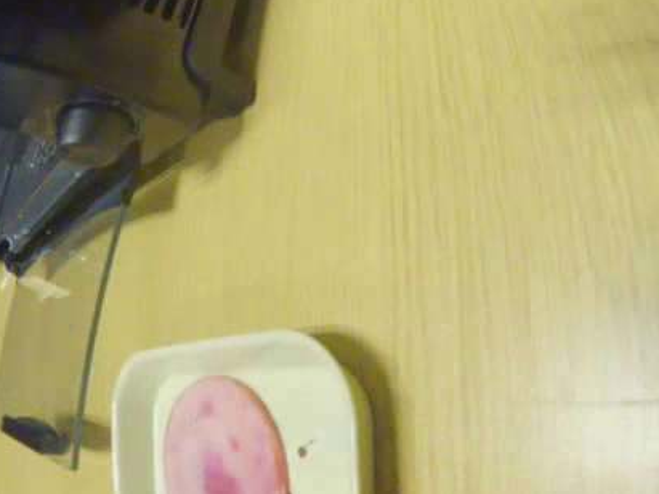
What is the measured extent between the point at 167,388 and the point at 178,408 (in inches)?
0.57

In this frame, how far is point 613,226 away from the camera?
0.119 m

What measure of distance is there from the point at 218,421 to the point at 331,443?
0.173 ft

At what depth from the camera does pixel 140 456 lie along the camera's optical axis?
0.200 meters

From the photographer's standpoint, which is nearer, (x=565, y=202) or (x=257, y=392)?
(x=565, y=202)

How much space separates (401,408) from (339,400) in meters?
0.020

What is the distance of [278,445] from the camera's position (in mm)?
158

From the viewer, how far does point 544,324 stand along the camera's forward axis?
125 mm

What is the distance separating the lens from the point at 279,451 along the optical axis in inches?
6.19

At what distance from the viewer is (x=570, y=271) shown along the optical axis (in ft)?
0.407

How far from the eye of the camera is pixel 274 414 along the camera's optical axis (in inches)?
6.53

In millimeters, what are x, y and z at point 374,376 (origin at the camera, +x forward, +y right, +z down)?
(153, 14, 45)

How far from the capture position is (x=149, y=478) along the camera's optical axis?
198 mm

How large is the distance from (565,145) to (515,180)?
1.9 centimetres

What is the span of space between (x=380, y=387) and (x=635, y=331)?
0.255 ft

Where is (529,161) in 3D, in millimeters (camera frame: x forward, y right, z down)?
(140, 57, -30)

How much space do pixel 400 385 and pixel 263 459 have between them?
0.057 m

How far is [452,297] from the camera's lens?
0.145 metres

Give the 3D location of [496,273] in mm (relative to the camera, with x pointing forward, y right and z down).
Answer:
(138, 46, 8)
